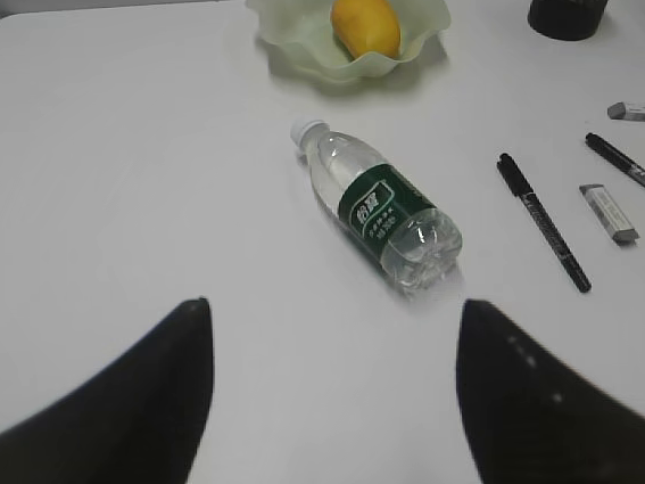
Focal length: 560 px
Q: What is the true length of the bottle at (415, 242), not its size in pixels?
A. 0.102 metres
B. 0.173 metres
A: B
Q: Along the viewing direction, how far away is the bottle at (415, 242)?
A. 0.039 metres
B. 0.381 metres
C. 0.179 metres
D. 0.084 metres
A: B
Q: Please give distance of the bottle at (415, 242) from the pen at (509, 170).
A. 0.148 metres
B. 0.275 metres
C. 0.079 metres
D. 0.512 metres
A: A
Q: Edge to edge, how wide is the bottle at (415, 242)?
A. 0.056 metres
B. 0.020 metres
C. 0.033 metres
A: A
